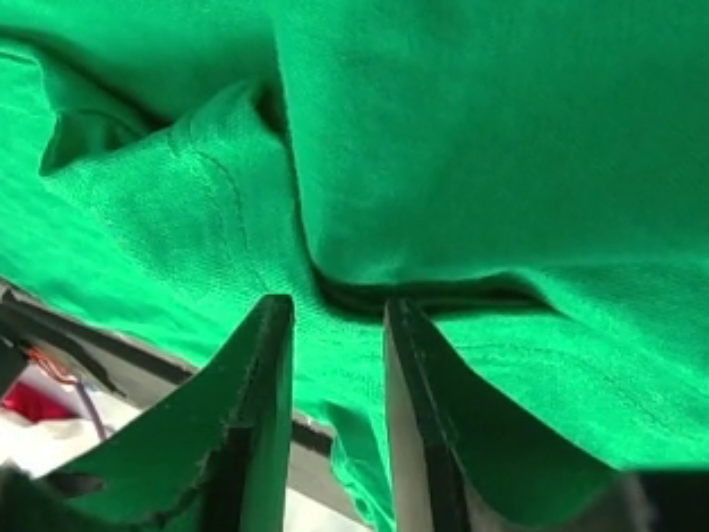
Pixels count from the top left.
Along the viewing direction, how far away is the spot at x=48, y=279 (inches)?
~17.6in
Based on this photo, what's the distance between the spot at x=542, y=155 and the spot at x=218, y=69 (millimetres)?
~83mm
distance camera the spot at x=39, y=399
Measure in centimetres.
~101.6cm
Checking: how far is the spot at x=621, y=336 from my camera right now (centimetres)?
~14.9cm
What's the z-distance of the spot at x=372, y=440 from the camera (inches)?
~13.4in
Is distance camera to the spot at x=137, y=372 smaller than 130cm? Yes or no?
yes
